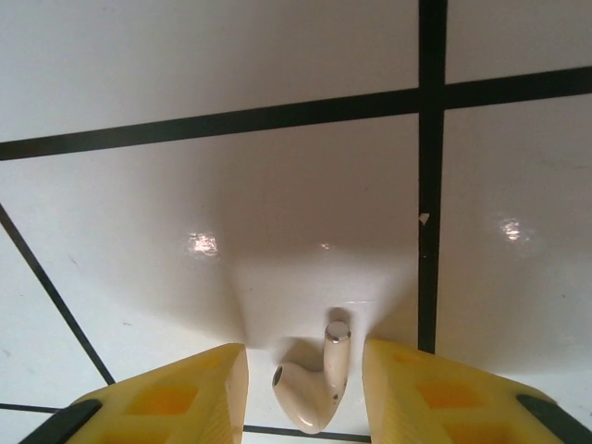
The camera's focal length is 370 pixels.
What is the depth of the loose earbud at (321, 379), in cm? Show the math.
Physical size ≈ 2.2 cm
Edges: (284, 411), (349, 356)
Size in pixels = √((349 − 284)² + (411 − 356)²) = 85 px
Depth = focal length × physical size / size in pixels = 370 × 2.2 / 85 = 9.6 cm
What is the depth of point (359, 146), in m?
0.064
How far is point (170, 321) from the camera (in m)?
0.099
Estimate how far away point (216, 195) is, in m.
0.075
